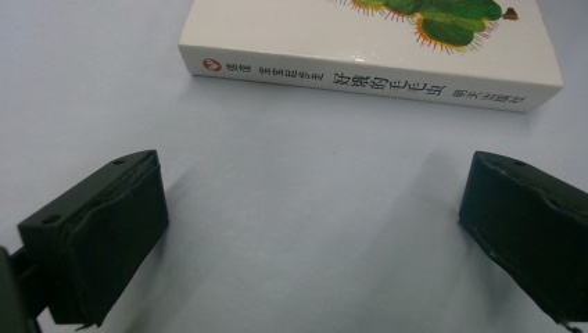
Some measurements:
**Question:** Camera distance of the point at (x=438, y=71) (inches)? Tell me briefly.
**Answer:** From the lens, the point at (x=438, y=71) is about 4.0 in away.

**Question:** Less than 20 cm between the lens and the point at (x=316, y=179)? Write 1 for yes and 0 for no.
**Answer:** 1

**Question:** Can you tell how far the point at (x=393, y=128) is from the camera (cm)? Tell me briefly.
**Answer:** The distance between the lens and the point at (x=393, y=128) is 11.1 cm.

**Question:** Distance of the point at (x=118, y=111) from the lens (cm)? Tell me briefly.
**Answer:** The point at (x=118, y=111) has a depth from the camera of 11.1 cm.

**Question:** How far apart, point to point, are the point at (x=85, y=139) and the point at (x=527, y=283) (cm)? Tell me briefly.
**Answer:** Between the point at (x=85, y=139) and the point at (x=527, y=283), the distance is 13.8 cm.

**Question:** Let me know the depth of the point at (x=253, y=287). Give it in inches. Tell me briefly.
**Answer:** The estimated depth of the point at (x=253, y=287) from the camera is 3.5 in.

